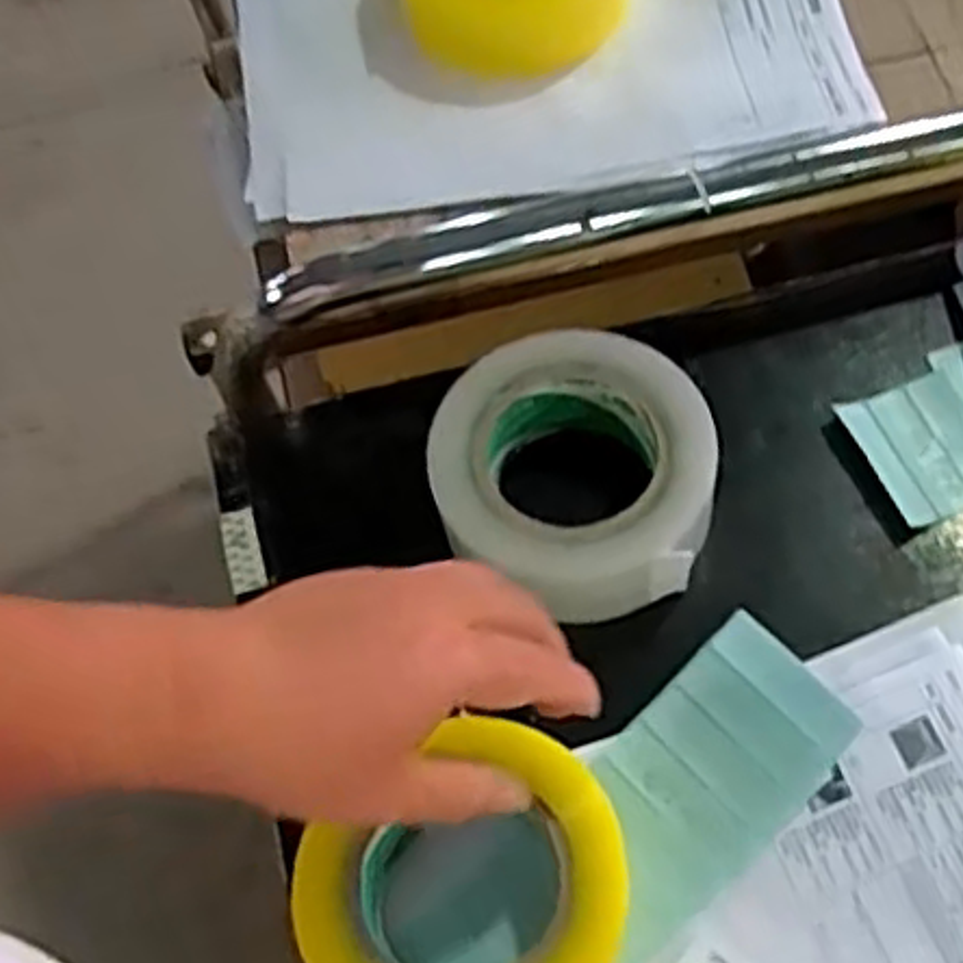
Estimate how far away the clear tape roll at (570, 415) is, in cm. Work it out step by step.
Edges: (572, 329), (572, 628)
Physical size: about 13.3 cm
Size in the image = 628 - 329 = 299 px
Focal length: about 1210 px
Depth = focal length * physical size / size in the image = 1210 * 13.3 / 299 = 53.8 cm
